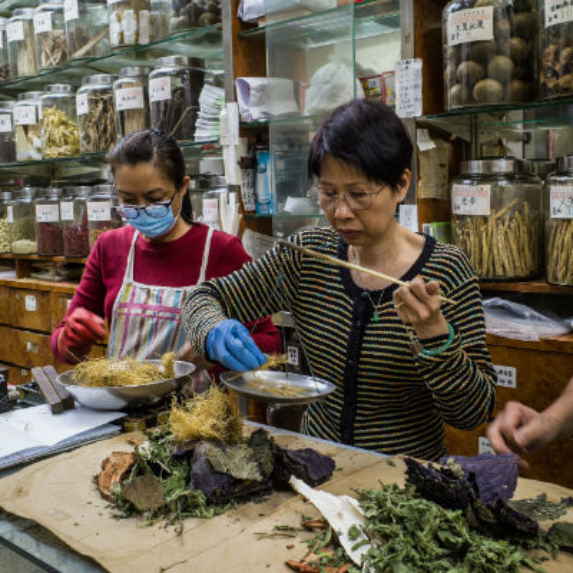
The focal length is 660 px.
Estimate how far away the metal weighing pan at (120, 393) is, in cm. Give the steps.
Edge pixels: (60, 383), (195, 369)
Actual span ≈ 36.7 cm
Apparent span = √((195 − 60)² + (383 − 369)²) = 136 px
Distance from the camera = focal length × actual span ÷ apparent span = 660 × 36.7 ÷ 136 = 178.1 cm
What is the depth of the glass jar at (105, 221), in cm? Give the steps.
Edge pixels: (110, 184), (89, 250)
Actual span ≈ 41.1 cm
Apparent span = √((110 − 89)² + (250 − 184)²) = 69 px
Distance from the camera = focal length × actual span ÷ apparent span = 660 × 41.1 ÷ 69 = 393.1 cm
